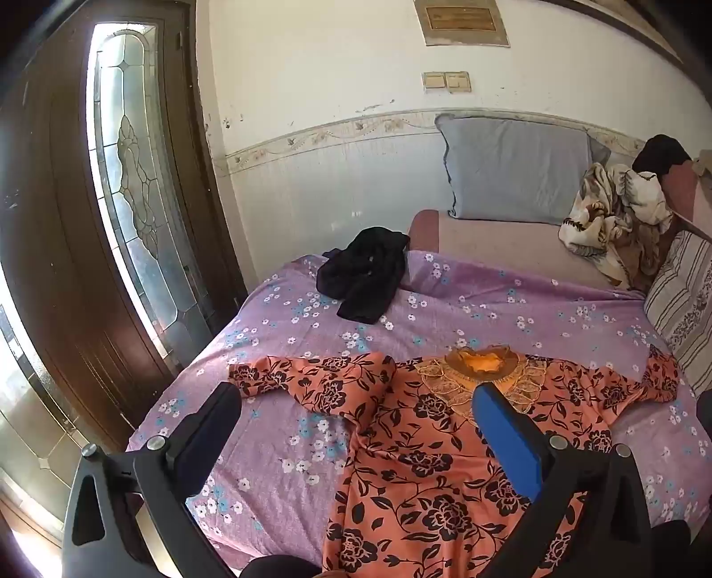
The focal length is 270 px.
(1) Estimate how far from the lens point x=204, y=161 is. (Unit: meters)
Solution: It's 0.964 m away.
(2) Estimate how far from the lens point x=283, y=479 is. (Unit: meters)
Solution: It's 0.357 m away.
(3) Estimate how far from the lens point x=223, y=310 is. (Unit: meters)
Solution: It's 1.195 m away.
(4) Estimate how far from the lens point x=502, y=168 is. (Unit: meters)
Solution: It's 0.704 m away.
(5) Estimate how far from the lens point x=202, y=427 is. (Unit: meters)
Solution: It's 0.076 m away.
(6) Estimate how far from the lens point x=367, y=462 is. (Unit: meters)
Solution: It's 0.370 m away.
